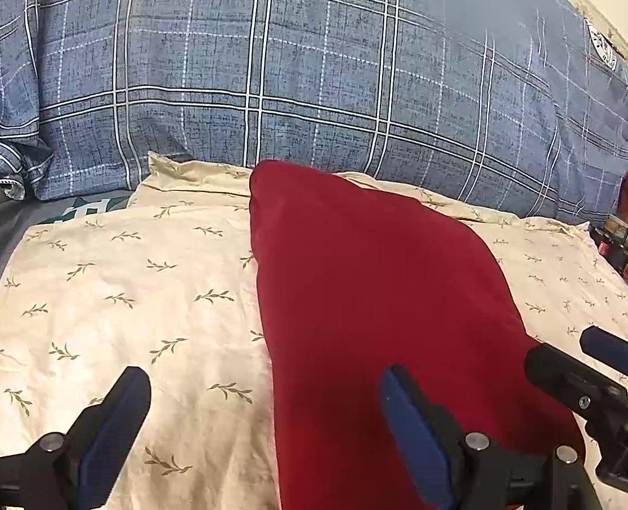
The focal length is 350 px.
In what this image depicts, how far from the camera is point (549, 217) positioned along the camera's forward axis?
0.505m

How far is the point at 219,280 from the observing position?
0.247 m

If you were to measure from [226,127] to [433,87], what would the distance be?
0.259 meters

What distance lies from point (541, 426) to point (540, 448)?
1.2cm

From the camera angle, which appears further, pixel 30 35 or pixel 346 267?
pixel 30 35

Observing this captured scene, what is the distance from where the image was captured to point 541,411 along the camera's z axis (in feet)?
0.464

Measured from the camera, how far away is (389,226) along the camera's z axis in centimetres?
21.9

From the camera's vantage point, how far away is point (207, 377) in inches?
7.36

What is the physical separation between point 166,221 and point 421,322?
0.756ft

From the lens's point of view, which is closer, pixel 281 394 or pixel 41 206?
pixel 281 394

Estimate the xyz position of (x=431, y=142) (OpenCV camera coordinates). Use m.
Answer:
(0.153, -0.143, 0.411)

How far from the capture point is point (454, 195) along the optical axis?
18.21 inches

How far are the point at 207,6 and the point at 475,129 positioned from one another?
364mm

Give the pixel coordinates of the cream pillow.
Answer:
[180, 303]

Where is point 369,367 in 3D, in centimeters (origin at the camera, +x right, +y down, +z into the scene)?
(2.6, 5.0, 14.8)

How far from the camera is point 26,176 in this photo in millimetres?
281

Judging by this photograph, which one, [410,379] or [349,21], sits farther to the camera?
[349,21]

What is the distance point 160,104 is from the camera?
12.22 inches
